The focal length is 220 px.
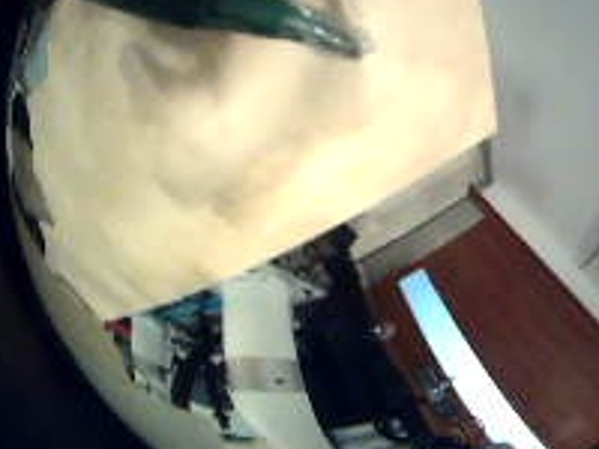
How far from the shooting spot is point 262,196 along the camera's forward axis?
0.189 meters

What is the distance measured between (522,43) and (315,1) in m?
0.753

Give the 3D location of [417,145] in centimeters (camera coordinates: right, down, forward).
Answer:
(9.1, -5.9, 15.4)

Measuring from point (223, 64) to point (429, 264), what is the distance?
1.526 meters

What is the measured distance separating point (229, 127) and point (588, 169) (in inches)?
36.36

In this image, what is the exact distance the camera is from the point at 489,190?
111.9 centimetres

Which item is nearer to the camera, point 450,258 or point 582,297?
point 582,297

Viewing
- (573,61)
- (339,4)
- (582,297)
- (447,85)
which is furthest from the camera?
(582,297)

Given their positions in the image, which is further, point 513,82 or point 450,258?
point 450,258

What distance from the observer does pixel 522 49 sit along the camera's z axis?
286mm

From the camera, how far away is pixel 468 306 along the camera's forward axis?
3.495 feet

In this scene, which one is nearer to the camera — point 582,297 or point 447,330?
point 582,297

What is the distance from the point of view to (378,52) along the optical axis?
10.1cm

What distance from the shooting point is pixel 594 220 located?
14.71 inches

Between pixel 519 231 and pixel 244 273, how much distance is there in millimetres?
1375

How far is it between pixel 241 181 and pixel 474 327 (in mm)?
1379

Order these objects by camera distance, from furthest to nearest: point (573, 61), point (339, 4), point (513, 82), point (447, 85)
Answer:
point (513, 82) → point (573, 61) → point (447, 85) → point (339, 4)

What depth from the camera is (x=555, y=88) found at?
0.260m

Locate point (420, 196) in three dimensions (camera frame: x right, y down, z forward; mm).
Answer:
(718, -139, 1249)

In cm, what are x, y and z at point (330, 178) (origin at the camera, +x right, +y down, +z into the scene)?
(2.3, -3.5, 17.6)

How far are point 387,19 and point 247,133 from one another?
0.114 metres

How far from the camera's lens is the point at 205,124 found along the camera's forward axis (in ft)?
0.469

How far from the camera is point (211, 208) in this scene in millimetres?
199
